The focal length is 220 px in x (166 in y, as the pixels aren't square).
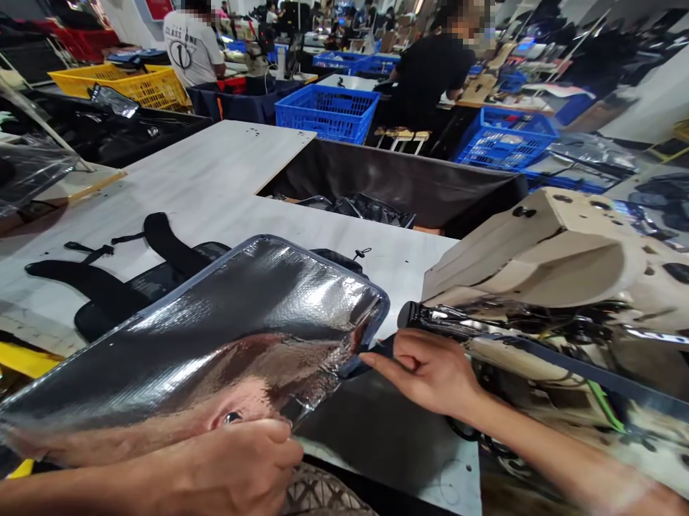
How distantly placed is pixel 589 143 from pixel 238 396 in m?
3.026

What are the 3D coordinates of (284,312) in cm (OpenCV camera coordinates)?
(-7.8, 9.1, 27.1)

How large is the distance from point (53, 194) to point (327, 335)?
1.049 meters

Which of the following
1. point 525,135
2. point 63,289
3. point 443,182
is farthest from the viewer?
point 525,135

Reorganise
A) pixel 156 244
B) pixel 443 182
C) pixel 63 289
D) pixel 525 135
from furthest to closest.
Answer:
pixel 525 135, pixel 443 182, pixel 156 244, pixel 63 289

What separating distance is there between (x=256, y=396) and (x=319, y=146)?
1.450 metres

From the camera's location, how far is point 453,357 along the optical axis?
0.848ft

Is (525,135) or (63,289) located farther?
(525,135)

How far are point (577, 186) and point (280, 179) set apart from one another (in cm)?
228.2

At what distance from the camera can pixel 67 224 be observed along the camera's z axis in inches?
19.87

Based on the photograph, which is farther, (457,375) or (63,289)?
(63,289)

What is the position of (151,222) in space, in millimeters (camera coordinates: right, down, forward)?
(-579, -144, 571)

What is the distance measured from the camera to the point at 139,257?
19.02 inches

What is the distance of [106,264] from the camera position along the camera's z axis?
45.7 centimetres

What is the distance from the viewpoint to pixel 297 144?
44.41 inches

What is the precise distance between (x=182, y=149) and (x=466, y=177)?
149.6 cm

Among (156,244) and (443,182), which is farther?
(443,182)

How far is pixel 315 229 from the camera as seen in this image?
67.2 centimetres

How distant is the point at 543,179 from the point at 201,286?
8.766 feet

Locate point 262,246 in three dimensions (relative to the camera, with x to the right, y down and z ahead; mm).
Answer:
(-130, -25, 332)

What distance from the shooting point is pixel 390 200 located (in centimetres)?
155.3

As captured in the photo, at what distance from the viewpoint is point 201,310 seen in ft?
0.823

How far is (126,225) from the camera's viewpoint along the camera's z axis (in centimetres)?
54.3
